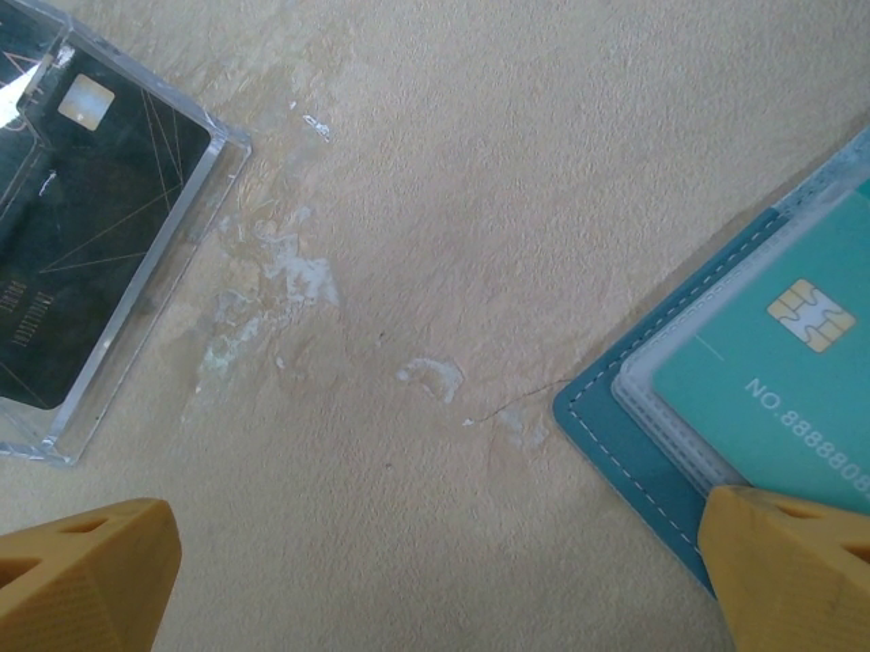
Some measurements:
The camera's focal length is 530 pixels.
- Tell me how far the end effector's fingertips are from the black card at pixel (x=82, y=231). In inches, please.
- 4.4 inches
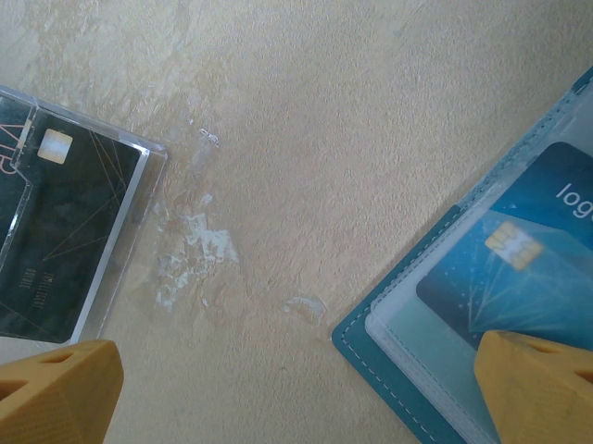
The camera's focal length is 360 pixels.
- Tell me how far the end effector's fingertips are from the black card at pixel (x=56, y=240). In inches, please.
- 4.1 inches
